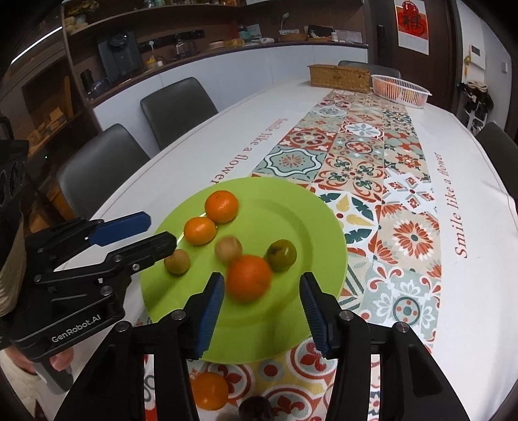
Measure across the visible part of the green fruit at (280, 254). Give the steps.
Physical size ≈ 2.7 cm
Opposite edges: (273, 243), (289, 267)
Size in pixels = √((289 - 273)² + (267 - 243)²) = 29 px
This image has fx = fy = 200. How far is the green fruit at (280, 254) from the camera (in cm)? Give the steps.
Depth = focal length × physical size / size in pixels = 200 × 2.7 / 29 = 18.6 cm
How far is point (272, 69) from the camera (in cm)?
146.8
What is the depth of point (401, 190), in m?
0.24
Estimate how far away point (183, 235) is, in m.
0.23
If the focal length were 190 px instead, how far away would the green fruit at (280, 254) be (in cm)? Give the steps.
Depth = focal length × physical size / size in pixels = 190 × 2.7 / 29 = 17.7 cm
